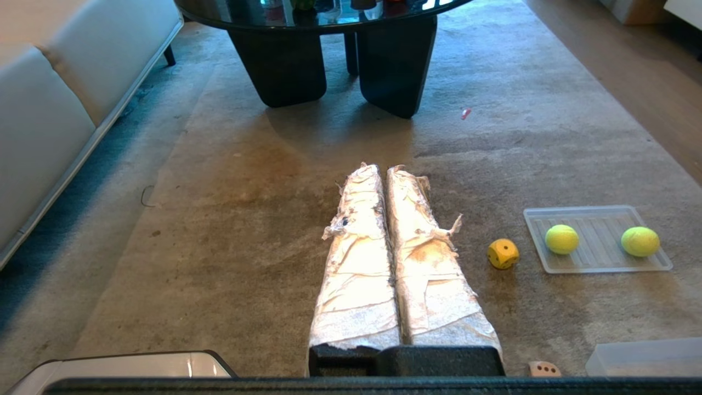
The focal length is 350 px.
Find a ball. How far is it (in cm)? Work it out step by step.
Location: (561, 235)
Edge pixels: (562, 224), (562, 254)
Span in the image = 254 − 224 = 30 px
Real span ≈ 6.7 cm
Depth = focal length × real span / span in the image = 350 × 6.7 / 30 = 78.2 cm
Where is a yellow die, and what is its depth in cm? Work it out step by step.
Location: (503, 251)
Edge pixels: (494, 241), (511, 266)
Span in the image = √((511 − 494)² + (266 − 241)²) = 30 px
Real span ≈ 6.4 cm
Depth = focal length × real span / span in the image = 350 × 6.4 / 30 = 74.7 cm
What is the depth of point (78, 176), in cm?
112.6
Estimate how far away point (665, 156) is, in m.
1.001
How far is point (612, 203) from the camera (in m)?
0.897
